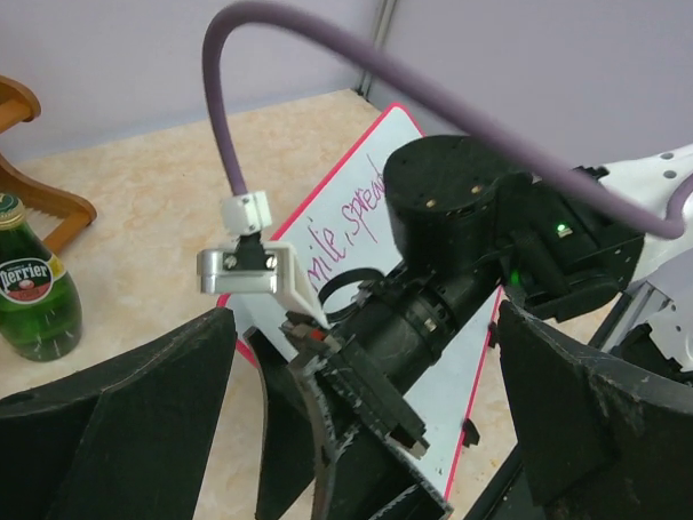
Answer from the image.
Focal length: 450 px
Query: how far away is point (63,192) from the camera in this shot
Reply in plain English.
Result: Looks like 55.0 cm.
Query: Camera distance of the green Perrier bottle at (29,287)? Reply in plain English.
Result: 37.8 cm or so.
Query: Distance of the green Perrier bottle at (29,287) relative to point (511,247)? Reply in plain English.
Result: The distance is about 38.3 cm.
